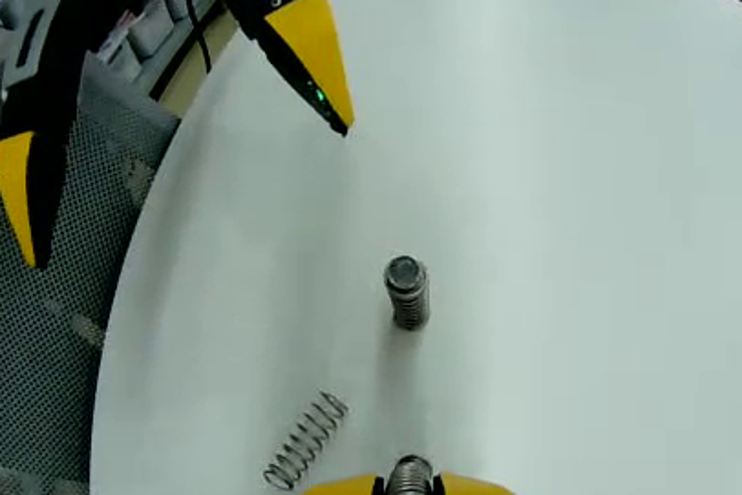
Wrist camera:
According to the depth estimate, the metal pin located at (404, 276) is 0.135 m from the camera.
